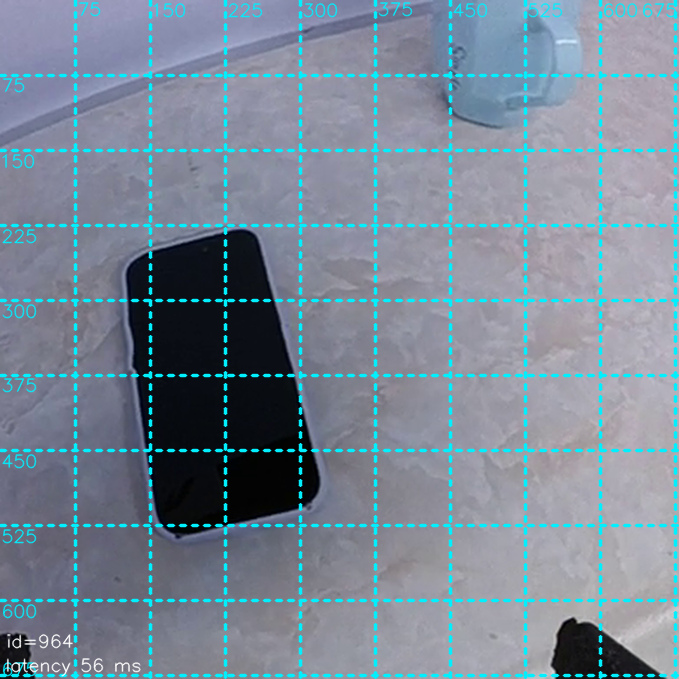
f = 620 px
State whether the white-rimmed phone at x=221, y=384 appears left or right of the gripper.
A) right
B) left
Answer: B
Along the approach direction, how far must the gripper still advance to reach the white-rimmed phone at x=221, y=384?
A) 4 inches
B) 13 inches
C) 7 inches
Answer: C
